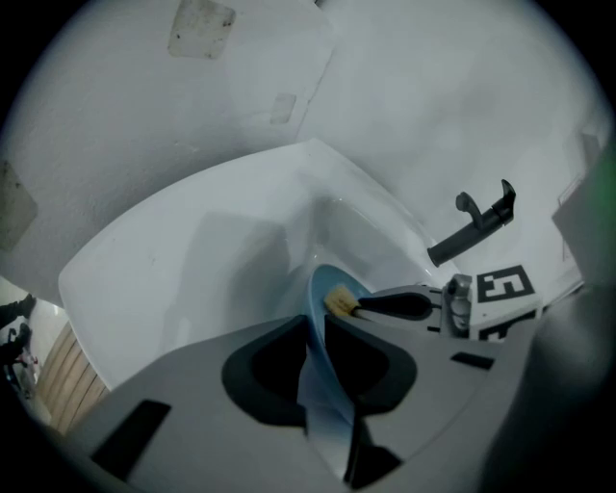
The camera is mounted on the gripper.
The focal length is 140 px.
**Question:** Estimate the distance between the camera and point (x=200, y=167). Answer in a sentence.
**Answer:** The distance between the camera and point (x=200, y=167) comes out to 6.2 inches.

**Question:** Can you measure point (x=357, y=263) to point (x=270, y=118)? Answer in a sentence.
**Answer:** From point (x=357, y=263) to point (x=270, y=118) it is 11.8 inches.

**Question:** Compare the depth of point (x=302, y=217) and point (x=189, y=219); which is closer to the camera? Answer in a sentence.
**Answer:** Comparing point (x=302, y=217) with point (x=189, y=219), the nearer to the camera is point (x=189, y=219).

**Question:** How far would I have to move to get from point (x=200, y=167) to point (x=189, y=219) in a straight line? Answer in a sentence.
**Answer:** Point (x=200, y=167) and point (x=189, y=219) sit about 5.0 inches from each other.

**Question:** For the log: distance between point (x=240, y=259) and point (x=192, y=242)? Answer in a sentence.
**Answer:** In the real scene, point (x=240, y=259) and point (x=192, y=242) are separated by 1.5 inches, point to point.

